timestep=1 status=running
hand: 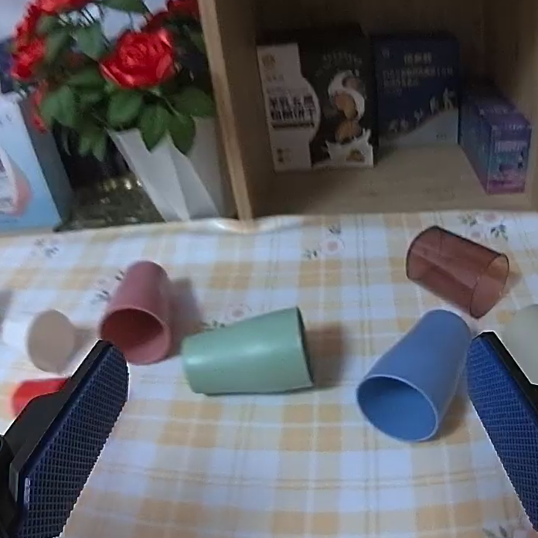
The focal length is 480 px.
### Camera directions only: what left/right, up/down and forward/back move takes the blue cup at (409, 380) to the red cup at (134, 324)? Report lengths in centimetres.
24.5 to the left, then 0.5 up, then 15.5 forward

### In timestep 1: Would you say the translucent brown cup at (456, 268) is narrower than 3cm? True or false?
false

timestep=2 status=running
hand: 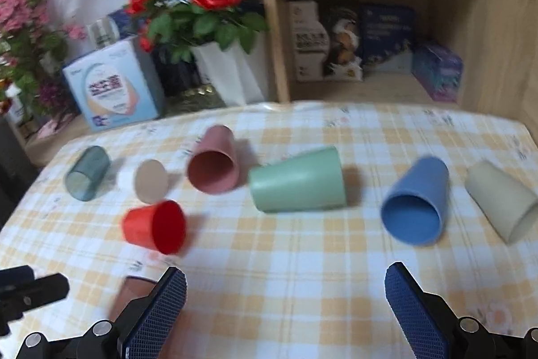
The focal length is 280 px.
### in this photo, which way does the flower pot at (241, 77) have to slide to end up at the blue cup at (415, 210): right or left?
right

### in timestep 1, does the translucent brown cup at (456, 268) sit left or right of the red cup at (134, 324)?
right

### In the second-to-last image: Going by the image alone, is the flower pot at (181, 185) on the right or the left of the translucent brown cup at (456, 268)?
left

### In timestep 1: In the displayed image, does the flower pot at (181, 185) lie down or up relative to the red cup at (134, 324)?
up

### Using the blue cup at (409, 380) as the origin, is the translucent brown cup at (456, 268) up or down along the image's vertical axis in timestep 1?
up

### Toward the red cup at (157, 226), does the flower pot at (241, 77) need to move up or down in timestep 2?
down

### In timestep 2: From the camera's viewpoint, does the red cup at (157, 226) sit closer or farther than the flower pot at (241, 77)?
closer

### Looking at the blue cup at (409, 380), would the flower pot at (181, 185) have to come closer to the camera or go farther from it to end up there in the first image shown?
closer

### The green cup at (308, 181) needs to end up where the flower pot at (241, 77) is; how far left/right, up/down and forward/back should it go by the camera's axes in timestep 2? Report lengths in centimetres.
10.7 to the left, then 21.3 up, then 19.3 forward

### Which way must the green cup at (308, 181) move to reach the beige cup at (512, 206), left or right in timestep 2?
right

